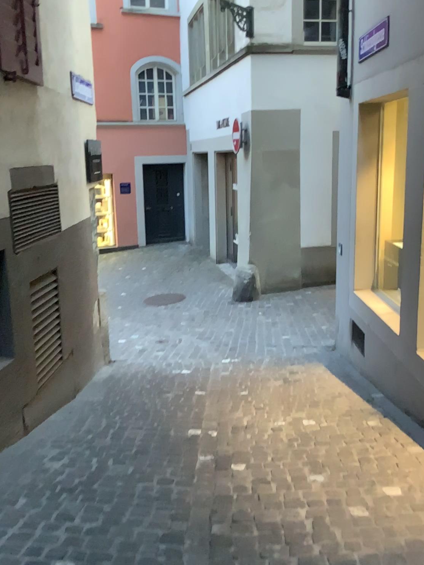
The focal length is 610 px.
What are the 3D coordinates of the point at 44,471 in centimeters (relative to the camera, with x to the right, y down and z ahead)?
(-89, 101, 329)

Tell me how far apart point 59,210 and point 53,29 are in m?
1.30

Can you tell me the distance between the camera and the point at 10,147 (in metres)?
3.66

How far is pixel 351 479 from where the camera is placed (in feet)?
10.4

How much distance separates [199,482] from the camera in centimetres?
321

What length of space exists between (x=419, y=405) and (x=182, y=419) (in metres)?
1.61

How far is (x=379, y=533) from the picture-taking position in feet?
8.56

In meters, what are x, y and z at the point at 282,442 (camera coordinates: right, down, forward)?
(0.44, 0.99, 3.79)

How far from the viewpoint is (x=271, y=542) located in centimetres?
259

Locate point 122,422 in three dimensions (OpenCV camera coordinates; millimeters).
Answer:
(-615, 957, 4199)

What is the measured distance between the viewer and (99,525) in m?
2.71

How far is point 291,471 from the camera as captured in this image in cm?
333

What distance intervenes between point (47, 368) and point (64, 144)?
5.57 ft

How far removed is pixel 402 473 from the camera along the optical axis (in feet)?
10.5

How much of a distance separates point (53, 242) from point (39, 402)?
1.15 meters

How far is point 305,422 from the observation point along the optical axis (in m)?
4.15
